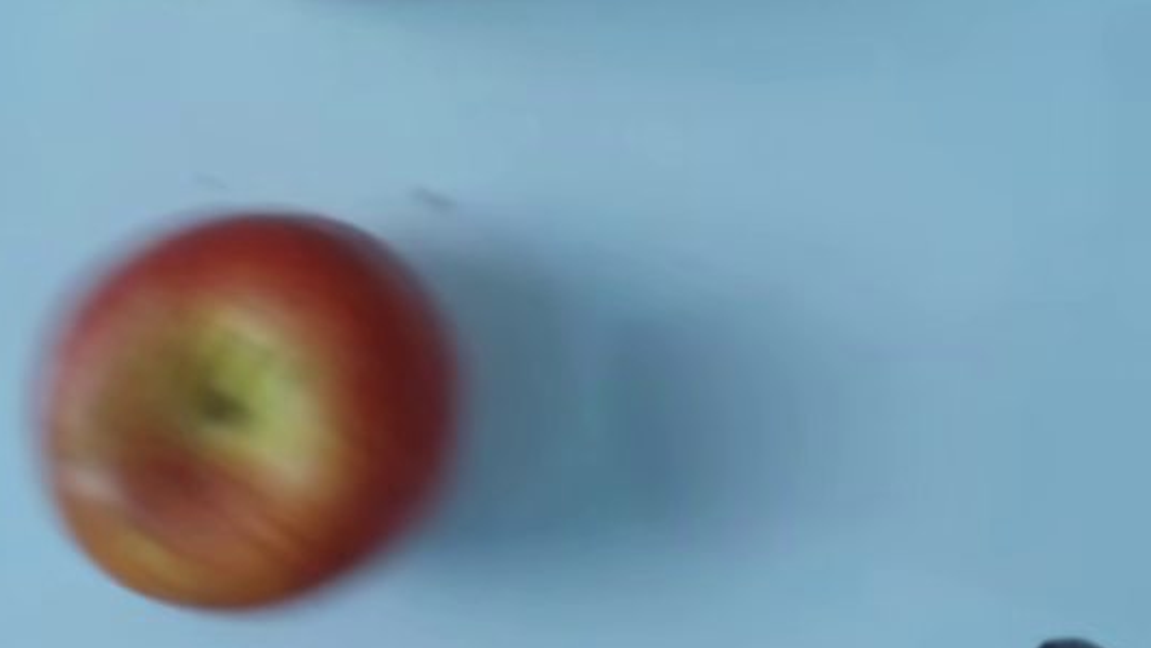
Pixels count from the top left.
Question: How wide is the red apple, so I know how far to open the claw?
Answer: ~7.2 centimeters

